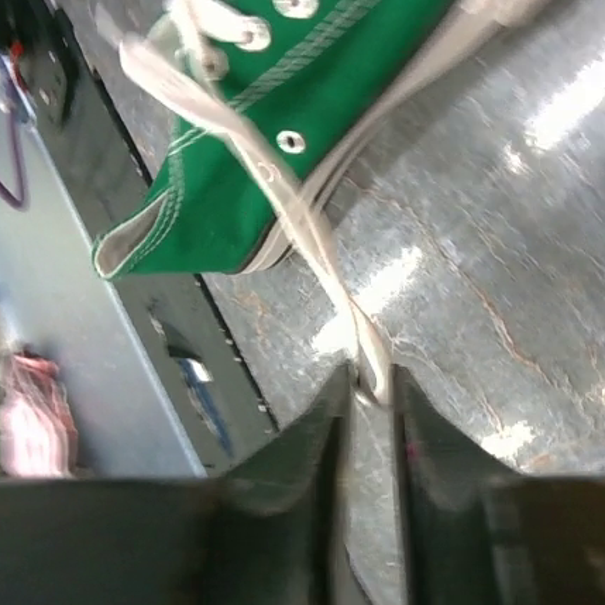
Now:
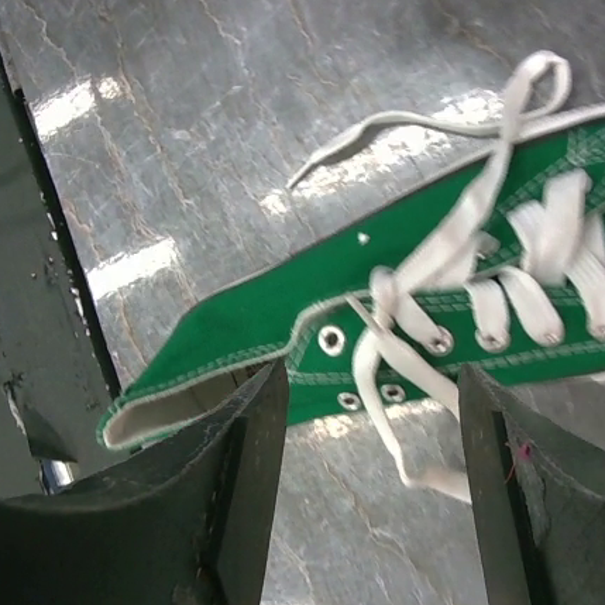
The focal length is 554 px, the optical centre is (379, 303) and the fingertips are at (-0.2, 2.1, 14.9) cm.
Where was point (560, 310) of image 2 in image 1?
out of view
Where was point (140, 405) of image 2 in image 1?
[117, 236]
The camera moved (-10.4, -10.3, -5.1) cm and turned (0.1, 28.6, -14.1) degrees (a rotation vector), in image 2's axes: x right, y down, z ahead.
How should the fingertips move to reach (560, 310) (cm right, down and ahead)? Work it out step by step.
Same point in image 1: out of view, so can't triangulate
Depth by eye ≈ 16.7 cm
Right of the camera = (x - centre x) * depth / focal length = (560 - 379) * 16.7 / 554 = 5.5 cm
Down from the camera = (y - centre y) * depth / focal length = (310 - 303) * 16.7 / 554 = 0.2 cm
From the fingertips = (right, down, depth) - fingertips = (5.5, 0.2, 16.7) - (-0.2, 2.1, 14.9) = (5.7, -1.9, 1.8) cm
Between the fingers? no
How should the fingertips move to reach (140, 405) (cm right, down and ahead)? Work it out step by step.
Same point in image 1: (117, 236)
Lens distortion: small
With the camera's turn undone = (117, 236) rotated by (-0.1, -28.6, 14.1) degrees = (-330, 63)
Disparity in x = -330 - 140 = -470 px
Pixels from centre = -330 - 379 = -709 px
Depth = (focal length * move right - pixels from centre * move ahead) / disparity = (554 * (-10.4) - (-709) * (-5.1)) / (-470) = (-5761.6 - 3615.9) / (-470) = -9377.5 / (-470) = 20.0 cm
Right of the camera = (x - centre x) * depth / focal length = (140 - 379) * 20.0 / 554 = -8.6 cm
Down from the camera = (y - centre y) * depth / focal length = (405 - 303) * 20.0 / 554 = 3.7 cm
From the fingertips = (right, down, depth) - fingertips = (-8.6, 3.7, 20.0) - (-0.2, 2.1, 14.9) = (-8.4, 1.6, 5.1) cm
Between the fingers? no
